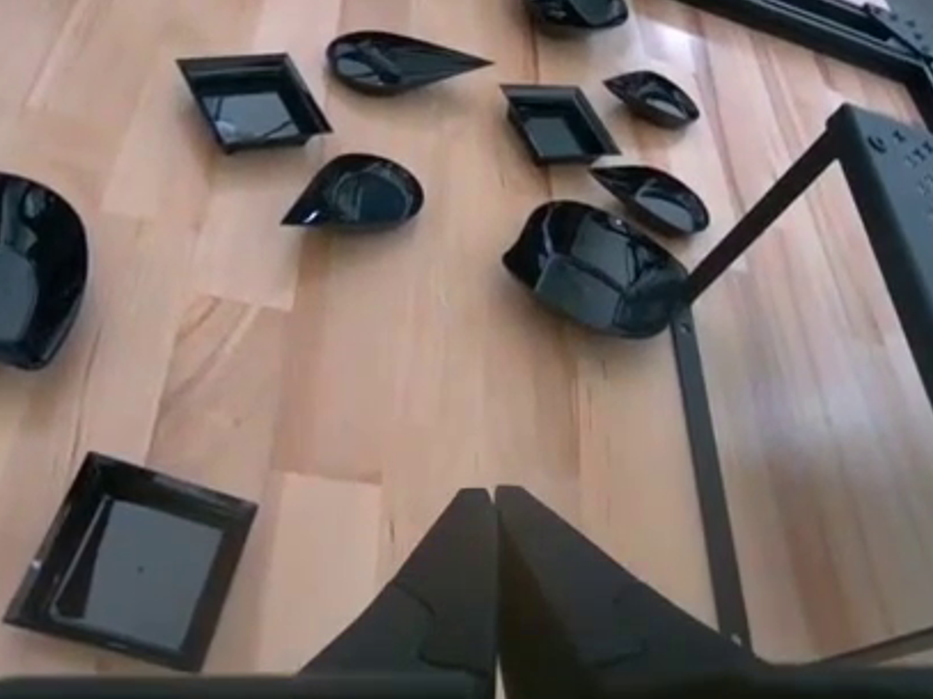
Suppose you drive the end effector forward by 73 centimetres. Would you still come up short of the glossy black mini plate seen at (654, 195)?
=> No
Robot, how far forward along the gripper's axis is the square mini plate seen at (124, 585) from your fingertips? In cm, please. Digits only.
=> 11.6
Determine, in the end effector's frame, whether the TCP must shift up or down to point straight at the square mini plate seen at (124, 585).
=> down
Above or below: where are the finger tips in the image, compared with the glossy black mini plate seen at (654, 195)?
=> Below
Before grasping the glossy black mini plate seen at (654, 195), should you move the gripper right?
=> Yes
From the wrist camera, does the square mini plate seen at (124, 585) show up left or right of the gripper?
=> left
